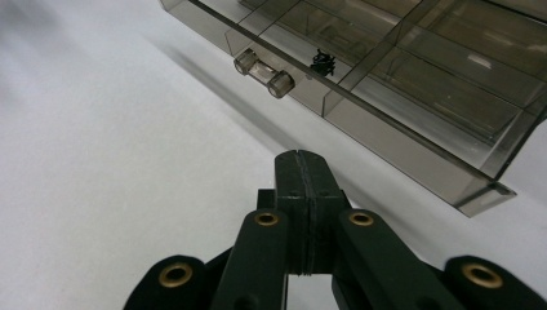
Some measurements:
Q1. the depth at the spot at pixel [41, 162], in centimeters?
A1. The camera is 18.3 cm from the spot at pixel [41, 162].

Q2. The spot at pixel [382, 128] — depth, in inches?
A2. Looks like 4.5 in.

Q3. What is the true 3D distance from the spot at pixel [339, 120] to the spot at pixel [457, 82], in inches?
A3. Looks like 3.1 in.

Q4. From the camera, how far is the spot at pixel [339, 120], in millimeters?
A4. It's 135 mm away.

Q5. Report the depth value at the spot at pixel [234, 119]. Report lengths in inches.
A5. The camera is 7.5 in from the spot at pixel [234, 119].

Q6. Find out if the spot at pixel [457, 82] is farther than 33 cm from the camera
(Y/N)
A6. N

